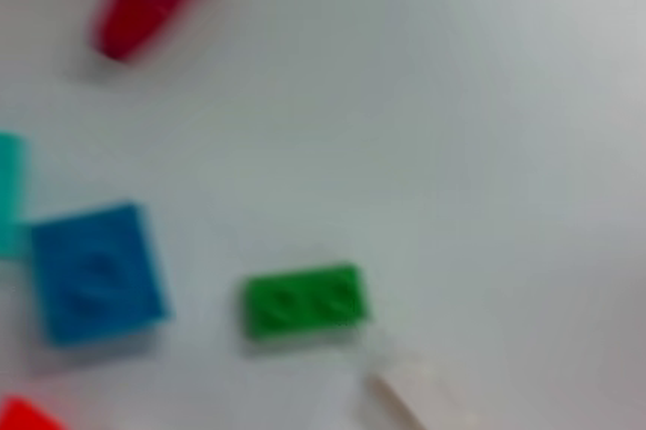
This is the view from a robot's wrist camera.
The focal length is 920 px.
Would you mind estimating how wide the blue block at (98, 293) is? 0.030 m
